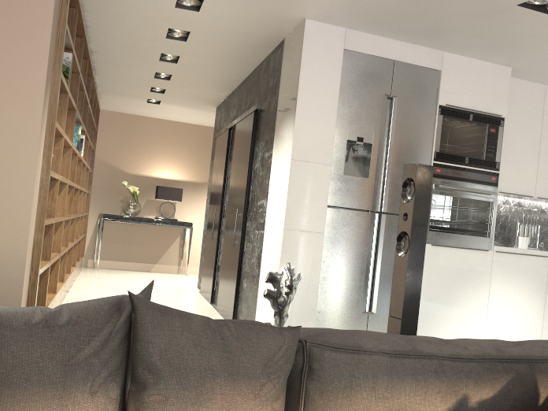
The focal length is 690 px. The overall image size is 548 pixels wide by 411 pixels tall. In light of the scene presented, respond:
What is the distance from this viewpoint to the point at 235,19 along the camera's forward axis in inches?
208

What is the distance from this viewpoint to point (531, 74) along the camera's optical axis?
19.3 ft

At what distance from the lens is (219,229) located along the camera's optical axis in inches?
312

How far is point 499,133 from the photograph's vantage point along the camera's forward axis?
572cm

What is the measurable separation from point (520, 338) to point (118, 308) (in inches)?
193

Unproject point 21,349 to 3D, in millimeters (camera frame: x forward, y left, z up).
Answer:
(1564, 563, -323)

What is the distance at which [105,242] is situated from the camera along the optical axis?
1112 cm

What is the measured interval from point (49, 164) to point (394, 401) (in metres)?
3.02

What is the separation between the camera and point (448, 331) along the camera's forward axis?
556 centimetres

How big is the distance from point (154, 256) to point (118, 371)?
32.6 feet

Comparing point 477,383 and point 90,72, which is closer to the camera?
point 477,383

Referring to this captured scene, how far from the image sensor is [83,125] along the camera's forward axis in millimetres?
7418

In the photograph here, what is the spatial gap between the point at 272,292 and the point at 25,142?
2098 mm

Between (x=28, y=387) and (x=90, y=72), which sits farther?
(x=90, y=72)

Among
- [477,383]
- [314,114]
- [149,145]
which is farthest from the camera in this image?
[149,145]

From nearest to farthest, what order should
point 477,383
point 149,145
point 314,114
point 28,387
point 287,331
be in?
point 28,387 < point 287,331 < point 477,383 < point 314,114 < point 149,145

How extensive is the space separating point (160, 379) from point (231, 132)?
6.52 metres

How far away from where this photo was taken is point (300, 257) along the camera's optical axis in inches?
200

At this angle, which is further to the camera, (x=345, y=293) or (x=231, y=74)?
(x=231, y=74)

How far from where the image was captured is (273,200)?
17.8 ft

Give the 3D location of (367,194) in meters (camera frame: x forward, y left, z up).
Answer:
(5.26, -0.71, 0.09)

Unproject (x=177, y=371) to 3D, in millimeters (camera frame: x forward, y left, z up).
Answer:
(1566, 217, -374)

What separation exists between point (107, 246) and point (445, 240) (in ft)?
22.7
